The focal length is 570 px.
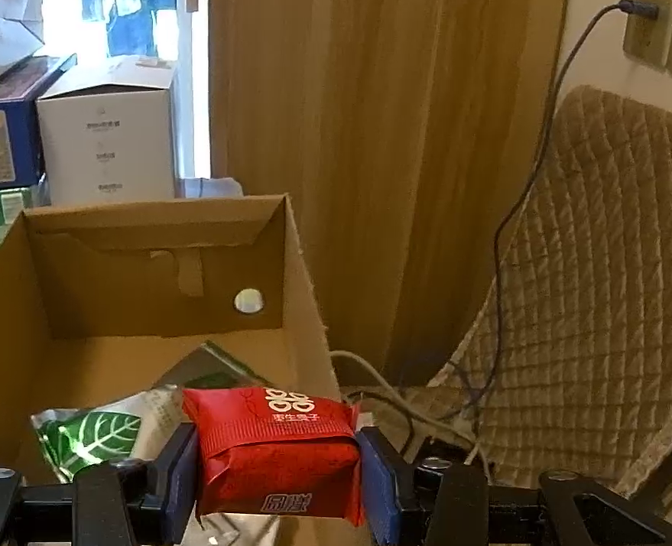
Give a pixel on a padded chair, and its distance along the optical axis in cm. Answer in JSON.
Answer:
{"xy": [640, 263], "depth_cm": 55.9}

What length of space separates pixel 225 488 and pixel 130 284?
34.7 centimetres

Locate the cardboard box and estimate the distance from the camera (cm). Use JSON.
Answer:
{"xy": [158, 263], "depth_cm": 42.7}

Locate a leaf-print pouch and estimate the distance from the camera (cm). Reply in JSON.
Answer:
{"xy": [89, 435], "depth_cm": 29.8}

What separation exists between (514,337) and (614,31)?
44.1 cm

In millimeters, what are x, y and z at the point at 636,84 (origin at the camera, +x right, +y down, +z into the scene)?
(376, -234, 612)

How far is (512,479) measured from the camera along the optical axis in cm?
75.1

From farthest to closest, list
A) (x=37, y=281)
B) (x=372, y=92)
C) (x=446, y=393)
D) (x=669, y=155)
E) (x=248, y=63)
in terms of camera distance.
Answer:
(x=446, y=393) → (x=372, y=92) → (x=248, y=63) → (x=669, y=155) → (x=37, y=281)

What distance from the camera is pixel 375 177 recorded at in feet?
2.62

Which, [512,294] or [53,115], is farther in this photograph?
[512,294]

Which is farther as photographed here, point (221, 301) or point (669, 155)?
point (669, 155)

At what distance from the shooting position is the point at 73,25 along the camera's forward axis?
1792mm

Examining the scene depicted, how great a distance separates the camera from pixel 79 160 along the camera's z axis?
0.50 metres

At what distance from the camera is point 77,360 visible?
431mm

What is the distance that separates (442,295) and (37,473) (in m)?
0.74

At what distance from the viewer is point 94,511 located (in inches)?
2.86

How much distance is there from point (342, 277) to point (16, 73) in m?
0.55

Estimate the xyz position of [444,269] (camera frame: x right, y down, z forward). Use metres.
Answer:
(0.178, -0.006, 0.925)

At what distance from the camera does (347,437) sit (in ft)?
0.43

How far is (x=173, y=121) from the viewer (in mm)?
510
